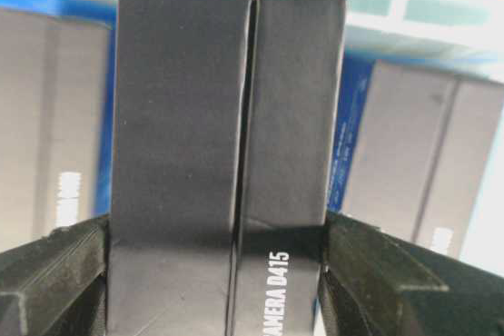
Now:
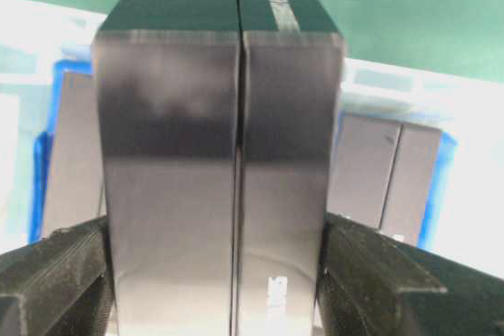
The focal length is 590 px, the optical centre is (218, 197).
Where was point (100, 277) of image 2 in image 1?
on the gripper
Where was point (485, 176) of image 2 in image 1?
out of view
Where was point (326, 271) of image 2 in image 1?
on the gripper
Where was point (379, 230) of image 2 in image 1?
[418, 221]
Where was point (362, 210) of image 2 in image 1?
[396, 195]
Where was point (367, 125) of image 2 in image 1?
[408, 79]
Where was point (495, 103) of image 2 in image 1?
out of view
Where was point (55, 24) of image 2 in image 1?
out of view
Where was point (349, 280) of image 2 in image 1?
on the gripper
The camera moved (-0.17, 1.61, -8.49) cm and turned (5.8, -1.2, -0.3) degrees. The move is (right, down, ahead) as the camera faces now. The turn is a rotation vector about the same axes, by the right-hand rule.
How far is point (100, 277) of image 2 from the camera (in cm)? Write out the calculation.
In image 1: it moves with the camera, so can't triangulate
Depth by eye ≈ 13.2 cm
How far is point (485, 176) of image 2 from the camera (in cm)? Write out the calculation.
In image 1: out of view, so can't triangulate
Depth by eye ≈ 40.8 cm
